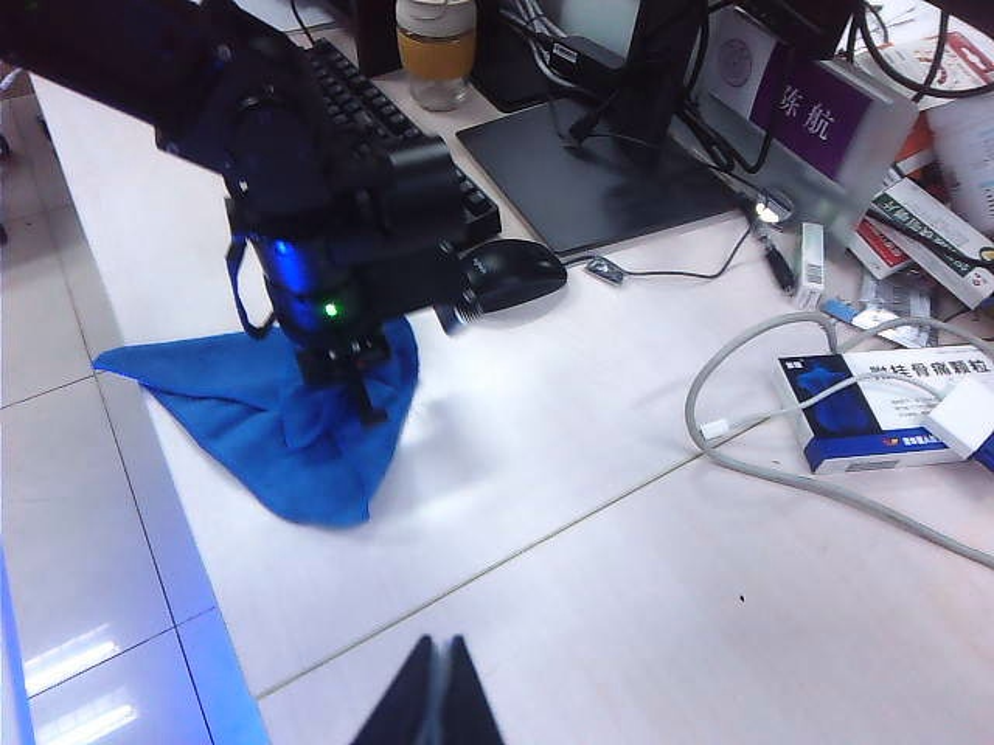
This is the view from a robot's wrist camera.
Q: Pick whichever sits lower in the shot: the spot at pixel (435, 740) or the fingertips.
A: the spot at pixel (435, 740)
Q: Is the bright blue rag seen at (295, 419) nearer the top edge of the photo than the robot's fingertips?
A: yes
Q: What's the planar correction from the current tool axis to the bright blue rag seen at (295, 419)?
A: 14.7 cm left, 21.0 cm down
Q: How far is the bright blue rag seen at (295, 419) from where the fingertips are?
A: 42.9 cm
